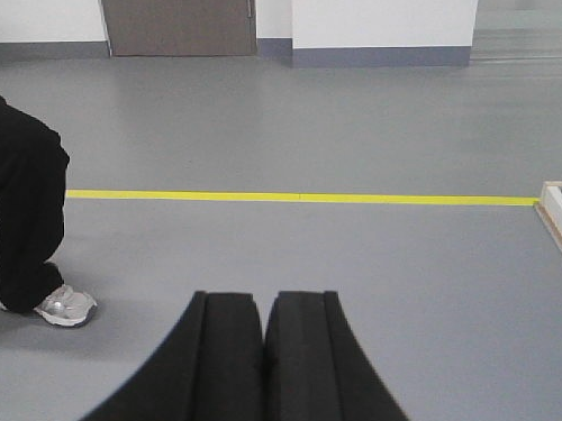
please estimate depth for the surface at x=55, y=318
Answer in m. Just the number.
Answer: 1.387
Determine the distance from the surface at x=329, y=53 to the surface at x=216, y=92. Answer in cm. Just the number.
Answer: 69.6
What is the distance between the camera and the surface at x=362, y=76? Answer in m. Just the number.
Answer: 2.907
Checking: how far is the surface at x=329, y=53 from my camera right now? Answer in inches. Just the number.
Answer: 119.7
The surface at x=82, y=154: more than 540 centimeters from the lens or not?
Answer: No.
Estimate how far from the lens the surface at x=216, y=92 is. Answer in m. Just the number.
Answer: 2.808
